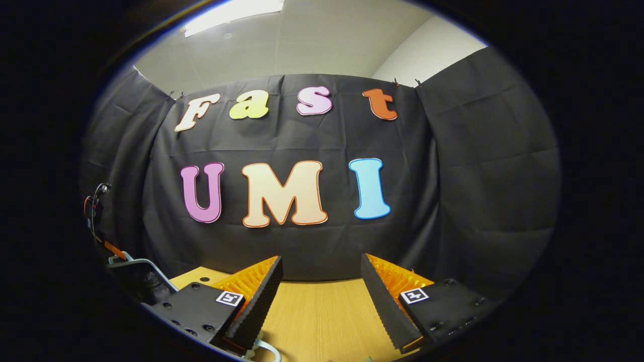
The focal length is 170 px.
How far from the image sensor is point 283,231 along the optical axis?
63.1cm

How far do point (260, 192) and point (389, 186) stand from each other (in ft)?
1.907

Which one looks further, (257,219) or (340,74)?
(340,74)

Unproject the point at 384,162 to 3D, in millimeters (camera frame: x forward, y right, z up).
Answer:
(731, 298, 123)

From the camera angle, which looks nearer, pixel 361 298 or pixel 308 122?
pixel 361 298

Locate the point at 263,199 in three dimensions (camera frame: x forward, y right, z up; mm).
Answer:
(635, -242, -67)

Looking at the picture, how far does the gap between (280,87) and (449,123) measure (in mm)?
992

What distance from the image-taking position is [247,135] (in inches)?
26.39

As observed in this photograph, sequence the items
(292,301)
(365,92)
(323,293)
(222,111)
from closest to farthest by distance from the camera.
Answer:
(292,301) < (323,293) < (222,111) < (365,92)

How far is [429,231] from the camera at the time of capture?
2.396 ft

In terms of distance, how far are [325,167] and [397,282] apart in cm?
63.6

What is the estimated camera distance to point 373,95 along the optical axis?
2.580 ft

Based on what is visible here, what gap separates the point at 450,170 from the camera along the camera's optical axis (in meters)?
0.679

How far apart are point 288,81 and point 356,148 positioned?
2.004ft

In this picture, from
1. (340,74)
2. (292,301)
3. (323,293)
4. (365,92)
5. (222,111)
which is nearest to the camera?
(292,301)

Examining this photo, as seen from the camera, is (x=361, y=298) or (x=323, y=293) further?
(x=323, y=293)

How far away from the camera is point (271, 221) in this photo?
62.9cm

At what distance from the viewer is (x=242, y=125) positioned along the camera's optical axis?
67.4cm

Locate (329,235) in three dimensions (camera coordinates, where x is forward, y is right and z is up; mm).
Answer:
(654, 32, -241)

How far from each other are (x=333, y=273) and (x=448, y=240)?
666mm

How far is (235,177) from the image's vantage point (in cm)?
63.0

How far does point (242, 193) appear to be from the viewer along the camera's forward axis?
62.6 centimetres

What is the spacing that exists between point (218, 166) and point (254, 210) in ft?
0.929
